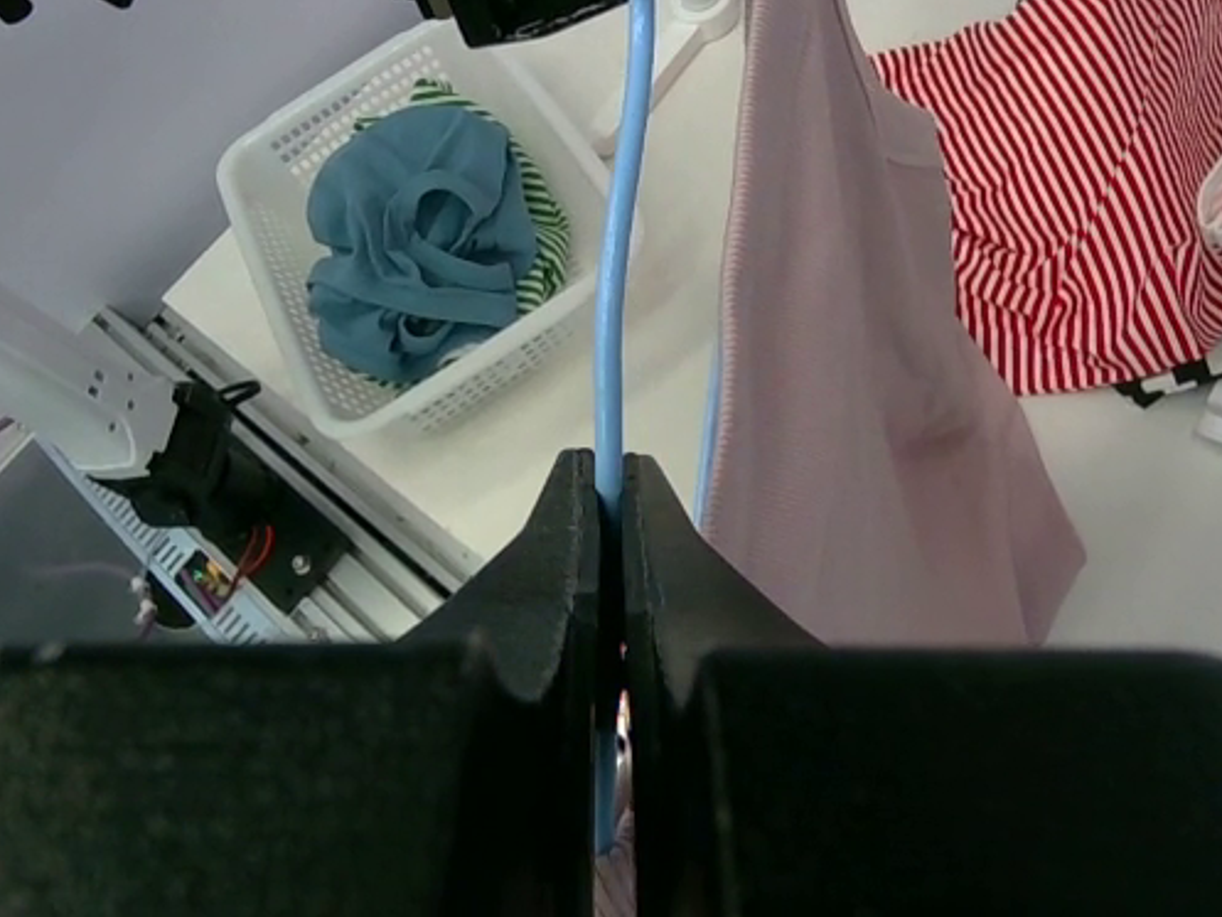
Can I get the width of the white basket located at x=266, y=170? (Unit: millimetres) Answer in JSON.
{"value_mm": 265}
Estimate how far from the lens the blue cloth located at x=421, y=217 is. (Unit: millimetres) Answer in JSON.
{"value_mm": 720}
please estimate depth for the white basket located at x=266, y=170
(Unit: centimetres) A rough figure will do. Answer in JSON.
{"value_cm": 83}
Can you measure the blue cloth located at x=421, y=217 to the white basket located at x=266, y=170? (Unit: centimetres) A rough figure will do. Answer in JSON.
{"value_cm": 20}
